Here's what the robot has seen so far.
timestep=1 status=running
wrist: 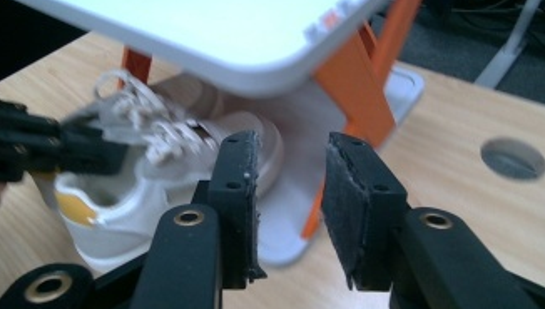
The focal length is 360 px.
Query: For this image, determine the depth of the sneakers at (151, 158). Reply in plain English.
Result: 21.7cm or so.
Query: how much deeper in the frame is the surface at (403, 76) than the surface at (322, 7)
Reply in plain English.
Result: Close to 21.7cm.
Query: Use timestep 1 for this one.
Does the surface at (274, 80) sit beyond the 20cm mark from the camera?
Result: Nope.
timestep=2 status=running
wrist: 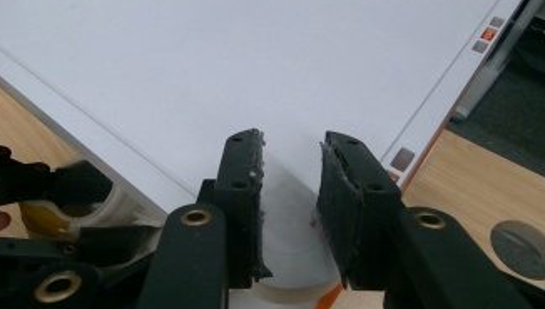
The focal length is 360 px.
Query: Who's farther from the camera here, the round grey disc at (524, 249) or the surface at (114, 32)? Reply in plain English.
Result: I think the round grey disc at (524, 249).
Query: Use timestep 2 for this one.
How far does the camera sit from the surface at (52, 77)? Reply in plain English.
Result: 14.4cm.
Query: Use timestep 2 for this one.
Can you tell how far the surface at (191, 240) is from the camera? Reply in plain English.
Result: The depth is 6.2cm.
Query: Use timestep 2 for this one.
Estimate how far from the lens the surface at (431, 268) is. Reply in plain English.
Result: Its depth is about 5.7cm.
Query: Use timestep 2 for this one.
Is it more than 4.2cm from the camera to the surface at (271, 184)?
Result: Yep.
